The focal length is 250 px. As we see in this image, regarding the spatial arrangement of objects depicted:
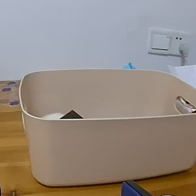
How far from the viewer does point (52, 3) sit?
27.66 inches

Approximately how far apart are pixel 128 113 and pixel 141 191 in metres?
0.412

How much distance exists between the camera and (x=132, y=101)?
525 millimetres

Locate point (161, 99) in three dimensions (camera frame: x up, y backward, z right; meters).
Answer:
(-0.002, -0.519, 0.136)

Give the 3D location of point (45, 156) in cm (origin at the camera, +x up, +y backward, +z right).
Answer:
(-7.3, -30.1, -6.6)

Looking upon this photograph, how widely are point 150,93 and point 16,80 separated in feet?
1.421

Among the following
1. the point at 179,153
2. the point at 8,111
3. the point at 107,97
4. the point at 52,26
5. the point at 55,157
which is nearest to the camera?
the point at 55,157

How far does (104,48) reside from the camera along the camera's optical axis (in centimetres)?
80.3

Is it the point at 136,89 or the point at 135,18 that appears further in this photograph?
the point at 135,18

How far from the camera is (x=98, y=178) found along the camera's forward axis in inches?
13.11

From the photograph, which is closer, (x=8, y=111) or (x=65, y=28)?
(x=8, y=111)

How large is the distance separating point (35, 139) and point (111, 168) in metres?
0.112

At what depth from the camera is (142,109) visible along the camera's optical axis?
0.535m

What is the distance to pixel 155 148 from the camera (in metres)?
0.331

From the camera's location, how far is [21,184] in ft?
1.101

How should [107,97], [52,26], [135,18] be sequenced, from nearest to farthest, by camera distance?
[107,97]
[52,26]
[135,18]

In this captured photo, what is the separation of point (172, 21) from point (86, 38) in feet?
1.049

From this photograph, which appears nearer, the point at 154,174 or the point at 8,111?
the point at 154,174

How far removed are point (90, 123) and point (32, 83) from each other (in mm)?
202

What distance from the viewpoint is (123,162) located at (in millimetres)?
328

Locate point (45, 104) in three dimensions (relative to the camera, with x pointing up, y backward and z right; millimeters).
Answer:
(-13, -473, -103)

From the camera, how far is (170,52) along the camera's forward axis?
2.851ft

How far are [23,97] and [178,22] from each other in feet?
2.222
